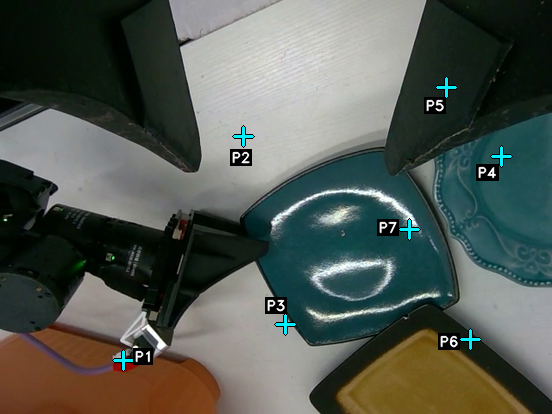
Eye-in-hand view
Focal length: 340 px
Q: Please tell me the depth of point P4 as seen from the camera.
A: Around 29.1 centimetres
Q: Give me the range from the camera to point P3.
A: Around 40.2 centimetres
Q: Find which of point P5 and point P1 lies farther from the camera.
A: Point P1
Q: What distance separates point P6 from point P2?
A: Around 30.3 centimetres
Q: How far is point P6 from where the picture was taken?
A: Around 32.4 centimetres
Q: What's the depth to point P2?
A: Around 36.0 centimetres
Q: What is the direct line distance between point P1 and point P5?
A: Around 37.5 centimetres
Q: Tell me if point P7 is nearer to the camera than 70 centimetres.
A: Yes
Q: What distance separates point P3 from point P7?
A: Around 18.6 centimetres
